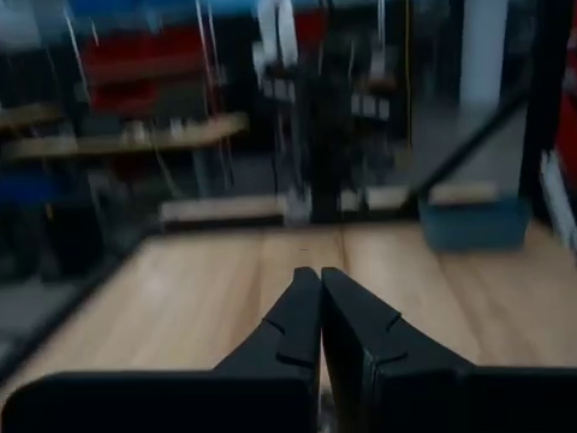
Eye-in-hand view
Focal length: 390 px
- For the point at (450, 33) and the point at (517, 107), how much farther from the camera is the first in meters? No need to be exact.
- It's 3.8 m deeper.
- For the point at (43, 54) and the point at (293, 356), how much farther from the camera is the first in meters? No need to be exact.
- It's 3.6 m deeper.
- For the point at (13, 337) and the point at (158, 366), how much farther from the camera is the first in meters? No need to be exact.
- It's 1.5 m deeper.
